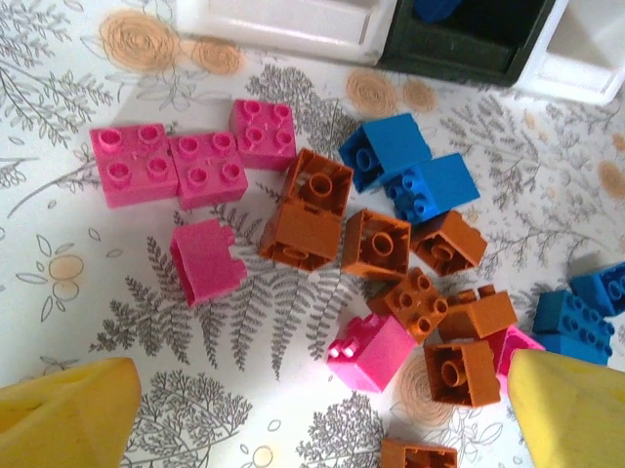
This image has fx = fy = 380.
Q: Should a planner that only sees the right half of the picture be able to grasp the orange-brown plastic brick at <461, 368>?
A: Yes.
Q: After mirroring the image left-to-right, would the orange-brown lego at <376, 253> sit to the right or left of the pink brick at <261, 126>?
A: Left.
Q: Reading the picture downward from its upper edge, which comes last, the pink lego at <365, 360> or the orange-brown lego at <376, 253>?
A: The pink lego.
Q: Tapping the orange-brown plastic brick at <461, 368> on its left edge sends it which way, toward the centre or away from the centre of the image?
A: Away from the centre.
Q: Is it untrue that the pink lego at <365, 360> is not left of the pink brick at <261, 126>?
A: No.
